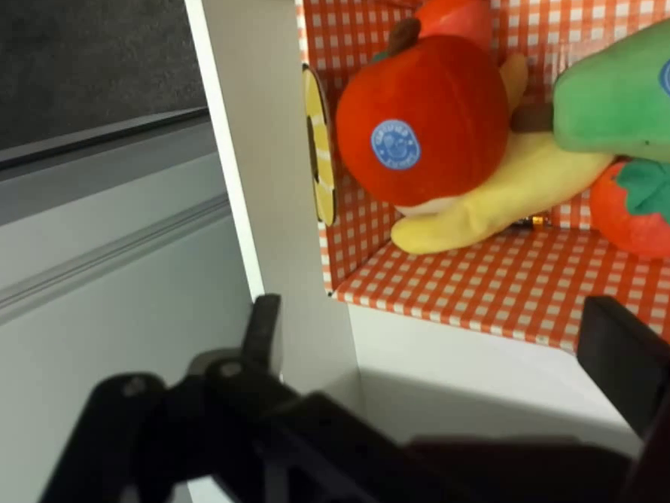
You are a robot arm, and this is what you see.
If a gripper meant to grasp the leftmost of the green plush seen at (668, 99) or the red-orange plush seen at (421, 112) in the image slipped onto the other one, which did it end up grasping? the green plush
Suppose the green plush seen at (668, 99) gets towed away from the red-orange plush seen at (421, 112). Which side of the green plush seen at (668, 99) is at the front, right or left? right
